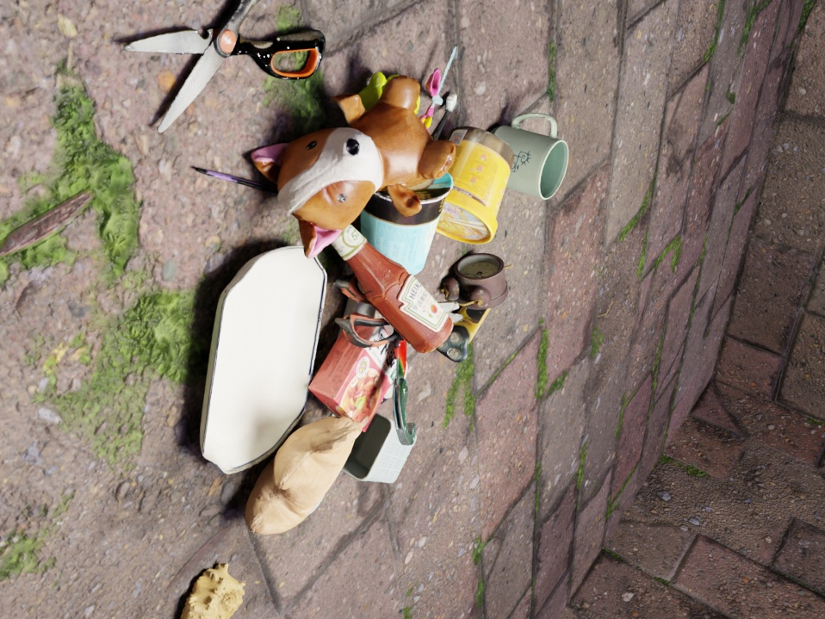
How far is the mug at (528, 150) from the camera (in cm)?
111.4
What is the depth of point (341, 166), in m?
0.737
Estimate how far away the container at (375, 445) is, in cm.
108.6
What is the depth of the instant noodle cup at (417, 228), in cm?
93.8
